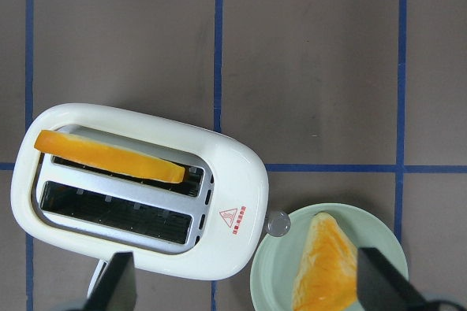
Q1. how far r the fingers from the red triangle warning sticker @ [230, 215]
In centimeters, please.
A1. 15.4

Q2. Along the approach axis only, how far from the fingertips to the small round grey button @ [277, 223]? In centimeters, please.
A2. 17.1

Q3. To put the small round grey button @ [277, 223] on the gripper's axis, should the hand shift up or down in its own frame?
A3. down

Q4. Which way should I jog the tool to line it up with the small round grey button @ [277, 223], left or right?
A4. right

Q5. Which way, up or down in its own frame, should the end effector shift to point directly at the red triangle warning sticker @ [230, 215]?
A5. down

